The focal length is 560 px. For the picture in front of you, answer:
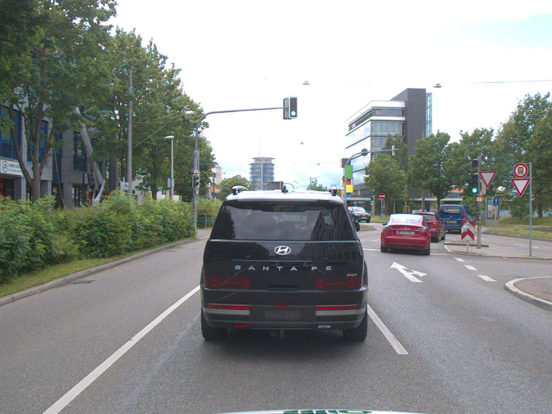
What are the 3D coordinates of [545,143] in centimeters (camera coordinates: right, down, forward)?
(2092, -472, 4237)

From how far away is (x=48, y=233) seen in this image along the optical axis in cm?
1316

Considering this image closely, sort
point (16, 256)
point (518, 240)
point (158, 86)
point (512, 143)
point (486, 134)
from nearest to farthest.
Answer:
1. point (16, 256)
2. point (518, 240)
3. point (158, 86)
4. point (486, 134)
5. point (512, 143)

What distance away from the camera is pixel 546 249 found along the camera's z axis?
25.3 m

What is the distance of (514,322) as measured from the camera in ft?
24.9

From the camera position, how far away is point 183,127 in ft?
159

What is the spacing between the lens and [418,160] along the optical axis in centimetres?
6401

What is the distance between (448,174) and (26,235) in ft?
175

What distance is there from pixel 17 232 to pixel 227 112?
55.4 ft

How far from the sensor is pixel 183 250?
20.5 meters

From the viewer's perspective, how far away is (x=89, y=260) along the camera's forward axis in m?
15.2

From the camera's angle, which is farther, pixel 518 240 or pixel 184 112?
pixel 184 112

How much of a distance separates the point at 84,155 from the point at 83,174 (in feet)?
6.74

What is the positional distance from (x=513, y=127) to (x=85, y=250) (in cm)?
5335

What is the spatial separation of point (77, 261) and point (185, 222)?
31.1 ft

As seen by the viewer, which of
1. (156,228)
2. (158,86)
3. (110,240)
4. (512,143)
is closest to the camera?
(110,240)

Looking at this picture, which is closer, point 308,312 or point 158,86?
point 308,312

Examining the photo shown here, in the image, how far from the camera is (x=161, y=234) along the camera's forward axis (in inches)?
861

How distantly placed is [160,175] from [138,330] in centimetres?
4341

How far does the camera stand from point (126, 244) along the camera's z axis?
56.0 ft

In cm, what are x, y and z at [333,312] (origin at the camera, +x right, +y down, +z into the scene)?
(56, 97, 537)

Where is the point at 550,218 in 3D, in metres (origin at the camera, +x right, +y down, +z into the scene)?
(27.97, 1.17, 55.64)

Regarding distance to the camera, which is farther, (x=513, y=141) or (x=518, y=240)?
(x=513, y=141)
